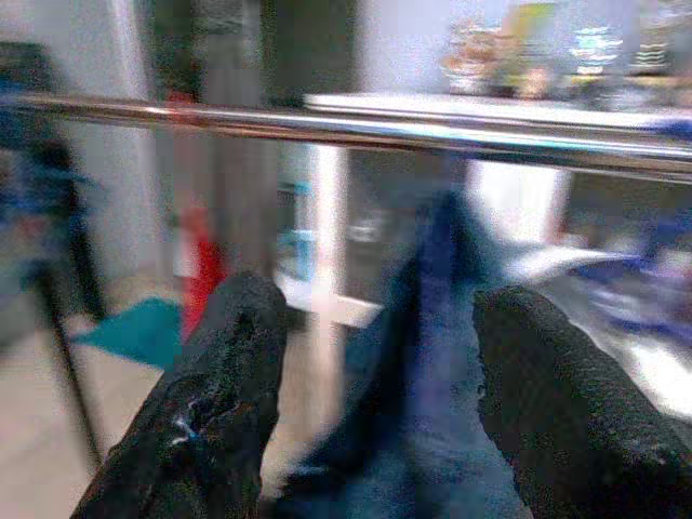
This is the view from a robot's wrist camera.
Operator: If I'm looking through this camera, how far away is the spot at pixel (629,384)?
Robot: 7 centimeters
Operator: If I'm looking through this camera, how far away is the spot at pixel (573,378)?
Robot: 7 centimeters
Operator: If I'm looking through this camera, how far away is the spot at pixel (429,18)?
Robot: 94 centimeters
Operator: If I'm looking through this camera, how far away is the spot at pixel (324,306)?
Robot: 89 centimeters
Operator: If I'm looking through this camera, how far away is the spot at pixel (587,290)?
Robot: 24 centimeters
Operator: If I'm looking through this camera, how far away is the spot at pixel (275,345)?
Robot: 8 centimeters
